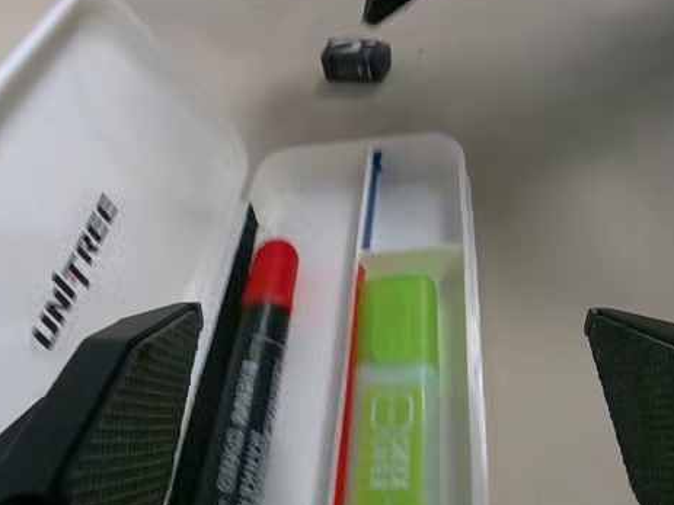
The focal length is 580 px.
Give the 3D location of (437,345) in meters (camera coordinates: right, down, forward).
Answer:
(0.031, 0.029, 0.178)

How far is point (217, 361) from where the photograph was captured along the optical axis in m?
0.184

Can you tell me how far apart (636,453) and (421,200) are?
0.478 feet

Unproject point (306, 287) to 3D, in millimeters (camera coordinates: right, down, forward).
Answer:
(-11, 13, 209)

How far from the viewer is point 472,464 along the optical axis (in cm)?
15.4

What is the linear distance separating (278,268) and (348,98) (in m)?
0.110

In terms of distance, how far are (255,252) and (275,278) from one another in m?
0.020

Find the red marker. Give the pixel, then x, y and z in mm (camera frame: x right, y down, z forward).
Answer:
(236, 435), at (-29, 53, 163)

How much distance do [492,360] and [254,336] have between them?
0.245ft

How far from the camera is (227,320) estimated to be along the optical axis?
19.3 cm

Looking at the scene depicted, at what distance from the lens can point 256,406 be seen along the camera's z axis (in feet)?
0.558

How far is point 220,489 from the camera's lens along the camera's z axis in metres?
0.155

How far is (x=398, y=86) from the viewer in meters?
0.274

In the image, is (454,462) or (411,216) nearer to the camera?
(454,462)

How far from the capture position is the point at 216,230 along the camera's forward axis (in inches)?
8.44

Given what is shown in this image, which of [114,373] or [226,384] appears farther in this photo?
[226,384]

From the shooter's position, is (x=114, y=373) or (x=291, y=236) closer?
(x=114, y=373)

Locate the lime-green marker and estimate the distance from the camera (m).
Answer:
(390, 441), 0.158 m

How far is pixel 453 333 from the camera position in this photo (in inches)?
7.11
